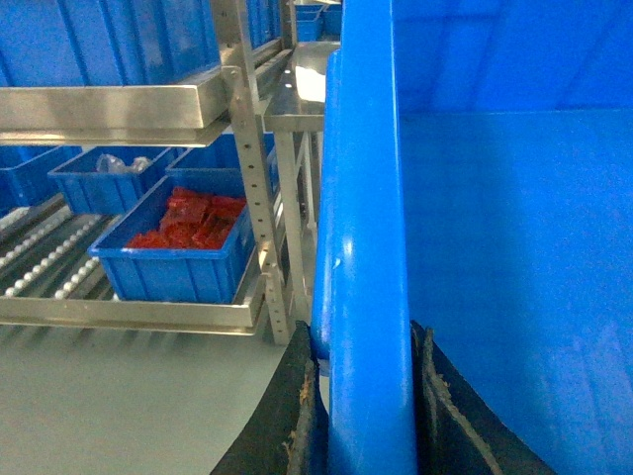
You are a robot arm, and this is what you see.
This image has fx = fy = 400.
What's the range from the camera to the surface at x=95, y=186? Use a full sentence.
The camera is separated from the surface at x=95, y=186 by 134.6 cm.

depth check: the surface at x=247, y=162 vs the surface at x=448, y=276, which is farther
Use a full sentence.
Checking the surface at x=247, y=162 against the surface at x=448, y=276, the farther from the camera turns out to be the surface at x=247, y=162.

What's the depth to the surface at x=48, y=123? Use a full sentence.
Looking through the camera, the surface at x=48, y=123 is about 68.7 cm away.

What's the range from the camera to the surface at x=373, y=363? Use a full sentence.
Seen from the camera, the surface at x=373, y=363 lies at a depth of 7.4 cm.

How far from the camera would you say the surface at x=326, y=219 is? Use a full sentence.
The z-distance from the camera to the surface at x=326, y=219 is 9.0 cm.

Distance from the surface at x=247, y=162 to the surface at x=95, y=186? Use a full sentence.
The estimated distance from the surface at x=247, y=162 to the surface at x=95, y=186 is 77.8 cm.

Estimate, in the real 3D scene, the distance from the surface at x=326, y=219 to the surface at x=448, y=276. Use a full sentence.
A straight line from the surface at x=326, y=219 to the surface at x=448, y=276 would be 17.7 cm long.

